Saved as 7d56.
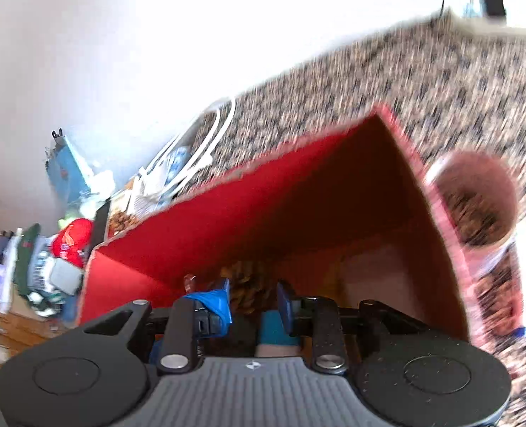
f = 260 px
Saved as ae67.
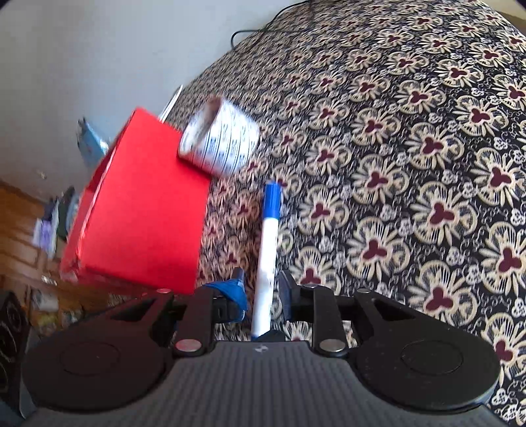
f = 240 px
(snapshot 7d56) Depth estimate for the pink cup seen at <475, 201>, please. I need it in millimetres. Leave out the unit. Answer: 174
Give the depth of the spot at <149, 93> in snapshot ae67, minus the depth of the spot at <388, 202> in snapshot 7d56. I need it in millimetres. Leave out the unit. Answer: 496
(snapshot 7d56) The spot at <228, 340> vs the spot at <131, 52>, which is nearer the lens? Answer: spot at <228, 340>
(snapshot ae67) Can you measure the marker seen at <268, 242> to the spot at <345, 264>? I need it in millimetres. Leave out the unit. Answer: 58
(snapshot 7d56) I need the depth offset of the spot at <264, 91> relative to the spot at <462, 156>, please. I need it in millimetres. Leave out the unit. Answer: 319
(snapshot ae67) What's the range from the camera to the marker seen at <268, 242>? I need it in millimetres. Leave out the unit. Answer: 179
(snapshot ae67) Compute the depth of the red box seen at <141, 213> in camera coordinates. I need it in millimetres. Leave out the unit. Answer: 219
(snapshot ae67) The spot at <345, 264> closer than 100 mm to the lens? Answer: no
